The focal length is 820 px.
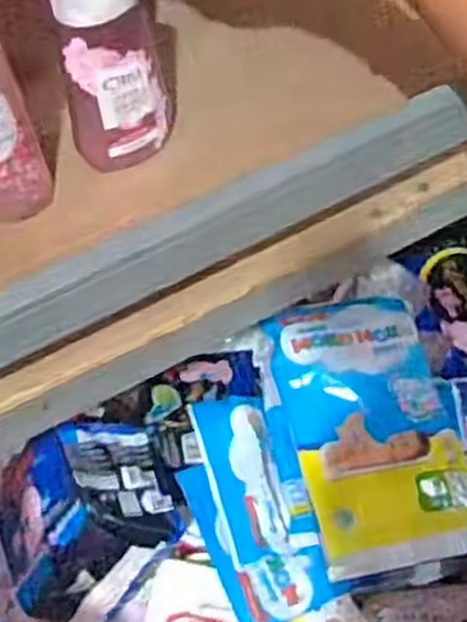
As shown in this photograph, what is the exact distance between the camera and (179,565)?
2.155 feet

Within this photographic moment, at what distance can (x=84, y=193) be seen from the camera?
20.07 inches

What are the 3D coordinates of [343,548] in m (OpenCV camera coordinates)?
(0.082, 0.176, 0.606)

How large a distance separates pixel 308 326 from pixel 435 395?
0.123 m

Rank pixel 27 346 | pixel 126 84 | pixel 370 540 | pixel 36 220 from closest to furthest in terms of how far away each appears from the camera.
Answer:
pixel 27 346 < pixel 126 84 < pixel 36 220 < pixel 370 540

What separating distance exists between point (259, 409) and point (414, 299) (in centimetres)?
25.0

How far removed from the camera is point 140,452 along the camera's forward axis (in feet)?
2.126

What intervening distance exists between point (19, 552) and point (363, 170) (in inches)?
16.39

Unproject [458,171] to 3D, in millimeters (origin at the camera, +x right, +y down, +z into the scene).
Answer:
(131, -81, 474)

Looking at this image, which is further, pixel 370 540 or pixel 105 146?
pixel 370 540

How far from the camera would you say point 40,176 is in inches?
18.46

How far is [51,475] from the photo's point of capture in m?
0.614

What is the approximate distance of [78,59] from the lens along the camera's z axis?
42.5 centimetres

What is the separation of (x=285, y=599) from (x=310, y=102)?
0.363 metres

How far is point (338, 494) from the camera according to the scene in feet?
2.022

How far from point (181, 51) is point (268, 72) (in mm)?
60

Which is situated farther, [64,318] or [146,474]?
[146,474]

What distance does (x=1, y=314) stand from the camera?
382 millimetres

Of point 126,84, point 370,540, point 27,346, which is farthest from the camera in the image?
point 370,540

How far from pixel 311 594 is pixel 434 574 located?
5.05 inches

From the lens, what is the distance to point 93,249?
1.314 ft

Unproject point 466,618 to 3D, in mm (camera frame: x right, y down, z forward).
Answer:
(190, 251, 662)

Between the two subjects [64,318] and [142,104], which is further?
[142,104]
